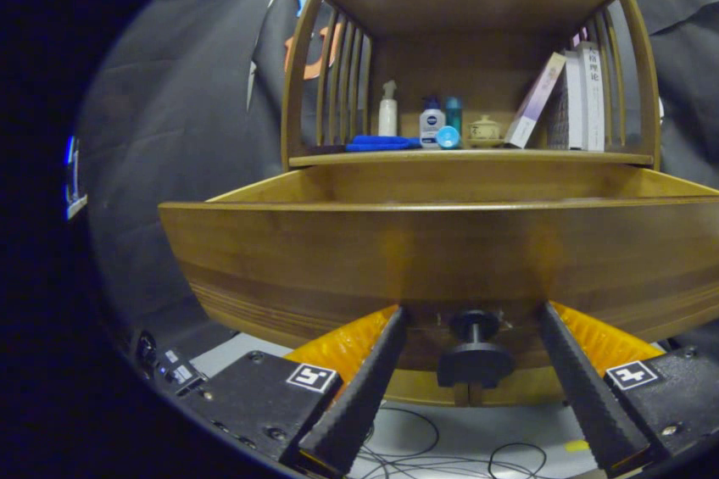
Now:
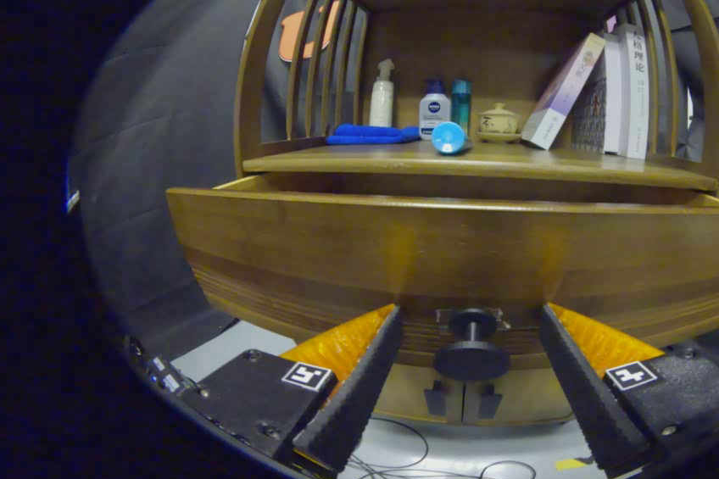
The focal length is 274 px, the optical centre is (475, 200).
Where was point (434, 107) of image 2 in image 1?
[432, 120]
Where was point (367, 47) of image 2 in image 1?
[372, 69]
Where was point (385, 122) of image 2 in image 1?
[392, 134]
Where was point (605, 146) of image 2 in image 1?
[570, 143]
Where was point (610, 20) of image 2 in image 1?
[575, 37]
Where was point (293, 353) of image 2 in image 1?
on the gripper
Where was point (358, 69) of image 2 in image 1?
[366, 90]
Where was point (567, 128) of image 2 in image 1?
[542, 132]
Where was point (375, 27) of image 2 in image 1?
[378, 52]
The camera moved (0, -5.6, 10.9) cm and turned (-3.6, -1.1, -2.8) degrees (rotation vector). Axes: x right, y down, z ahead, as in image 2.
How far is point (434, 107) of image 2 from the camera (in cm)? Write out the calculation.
Same point in image 1: (432, 120)
Lens distortion: too large to triangulate
Depth by eye ≈ 49.5 cm
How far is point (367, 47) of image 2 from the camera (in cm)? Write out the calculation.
Same point in image 1: (372, 69)
Lens distortion: too large to triangulate
Depth by eye ≈ 48.6 cm
